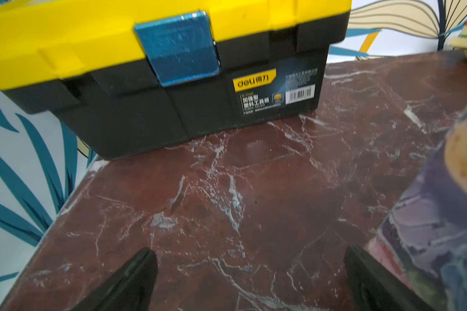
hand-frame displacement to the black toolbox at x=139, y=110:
left by 0.132 m; up by 0.014 m; forward by 0.163 m
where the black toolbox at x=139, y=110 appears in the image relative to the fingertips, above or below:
above
